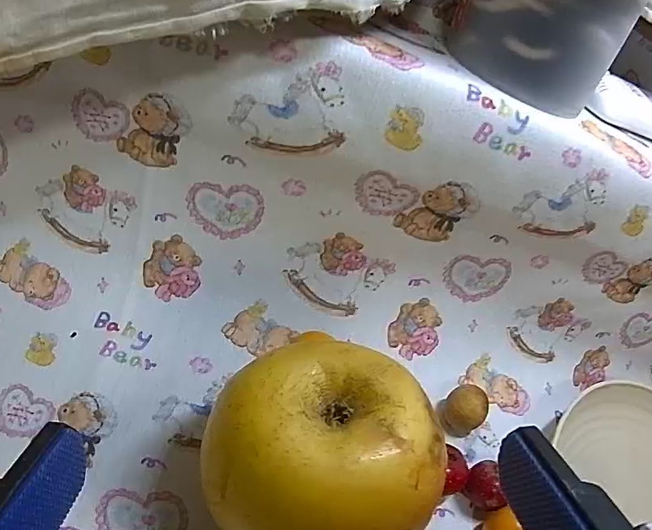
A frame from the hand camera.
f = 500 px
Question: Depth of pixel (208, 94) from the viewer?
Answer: 18.6 cm

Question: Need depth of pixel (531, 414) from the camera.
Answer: 26.4 cm

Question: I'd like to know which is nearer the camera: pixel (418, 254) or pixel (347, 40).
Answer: pixel (347, 40)

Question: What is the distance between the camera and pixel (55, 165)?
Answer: 20.9 cm

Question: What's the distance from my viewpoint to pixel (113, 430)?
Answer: 18.9 cm

